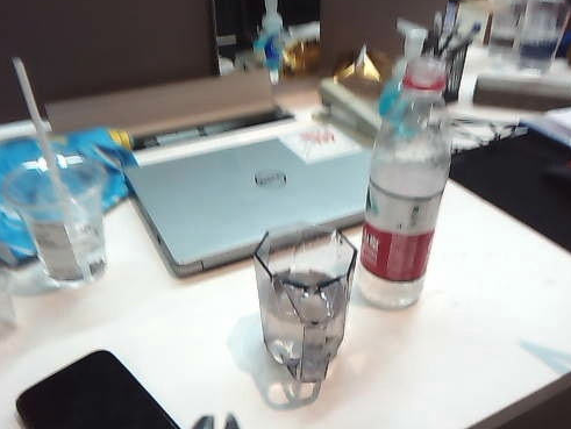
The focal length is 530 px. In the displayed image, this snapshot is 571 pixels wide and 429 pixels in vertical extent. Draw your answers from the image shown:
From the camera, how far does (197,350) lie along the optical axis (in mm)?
457

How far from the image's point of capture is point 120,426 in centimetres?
38.2

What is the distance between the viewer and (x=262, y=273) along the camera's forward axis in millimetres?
398

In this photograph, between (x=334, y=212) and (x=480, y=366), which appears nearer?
(x=480, y=366)

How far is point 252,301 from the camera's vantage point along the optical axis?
0.510 m

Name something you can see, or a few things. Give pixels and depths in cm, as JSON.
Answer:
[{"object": "mug", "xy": [305, 307], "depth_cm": 37.3}, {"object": "bottle", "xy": [401, 194], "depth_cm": 43.5}]

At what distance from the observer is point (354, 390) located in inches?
16.81

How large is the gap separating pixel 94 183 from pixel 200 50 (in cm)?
45.3

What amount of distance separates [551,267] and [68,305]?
492mm

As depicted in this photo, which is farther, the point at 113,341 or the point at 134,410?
the point at 113,341

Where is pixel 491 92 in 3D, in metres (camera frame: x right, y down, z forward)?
(0.346, -0.205, 0.909)

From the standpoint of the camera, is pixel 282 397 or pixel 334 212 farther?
pixel 334 212

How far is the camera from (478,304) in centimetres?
51.4

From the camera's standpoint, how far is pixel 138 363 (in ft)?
1.455

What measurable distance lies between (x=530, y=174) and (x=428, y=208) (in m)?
0.351

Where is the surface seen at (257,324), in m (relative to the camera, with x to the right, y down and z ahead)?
(-0.026, 0.102, 0.483)

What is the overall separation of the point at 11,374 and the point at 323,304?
27.0 cm

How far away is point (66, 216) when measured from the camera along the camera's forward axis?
0.470m
